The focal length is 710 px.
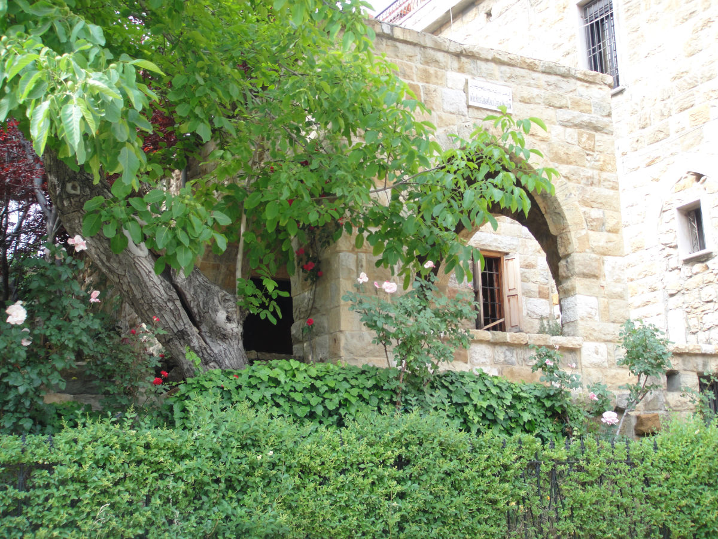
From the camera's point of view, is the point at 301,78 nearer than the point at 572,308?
Yes

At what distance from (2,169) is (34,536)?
421cm

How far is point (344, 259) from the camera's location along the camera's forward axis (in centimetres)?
598

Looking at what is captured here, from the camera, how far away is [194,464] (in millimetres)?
3281

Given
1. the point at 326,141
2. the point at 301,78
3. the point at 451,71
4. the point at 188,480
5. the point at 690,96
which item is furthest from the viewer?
the point at 690,96

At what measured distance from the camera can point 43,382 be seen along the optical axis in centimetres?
394

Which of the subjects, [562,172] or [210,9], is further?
[562,172]

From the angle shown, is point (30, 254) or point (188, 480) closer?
point (188, 480)

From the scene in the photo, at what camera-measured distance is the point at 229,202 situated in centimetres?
518

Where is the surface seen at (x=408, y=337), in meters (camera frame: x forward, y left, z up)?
(4.90, -0.34, -0.47)

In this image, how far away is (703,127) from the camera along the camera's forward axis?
9.78 metres

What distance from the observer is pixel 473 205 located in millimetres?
4992

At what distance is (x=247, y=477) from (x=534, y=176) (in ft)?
9.53

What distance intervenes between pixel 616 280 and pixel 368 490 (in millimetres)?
4271

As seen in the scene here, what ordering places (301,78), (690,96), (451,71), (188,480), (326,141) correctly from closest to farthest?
(188,480), (301,78), (326,141), (451,71), (690,96)

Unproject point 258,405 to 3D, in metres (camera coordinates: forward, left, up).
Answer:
(4.51, 0.64, -0.87)

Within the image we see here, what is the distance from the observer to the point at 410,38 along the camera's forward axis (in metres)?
6.65

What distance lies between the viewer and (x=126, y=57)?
10.7 feet

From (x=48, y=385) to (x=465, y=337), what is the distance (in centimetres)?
279

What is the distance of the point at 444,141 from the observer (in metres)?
6.64

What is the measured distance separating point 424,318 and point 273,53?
2.18m

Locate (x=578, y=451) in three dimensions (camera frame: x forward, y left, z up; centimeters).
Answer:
(443, -138, -114)

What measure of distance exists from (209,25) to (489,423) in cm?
346
